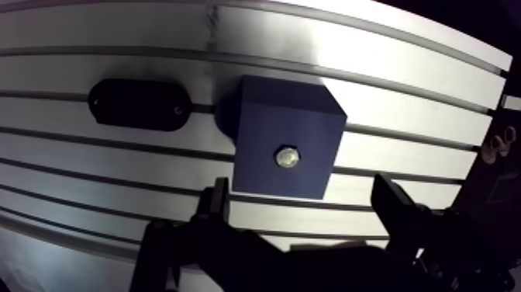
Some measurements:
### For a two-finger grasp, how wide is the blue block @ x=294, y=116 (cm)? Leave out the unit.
7.3

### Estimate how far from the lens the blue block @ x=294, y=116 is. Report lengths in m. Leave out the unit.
0.201

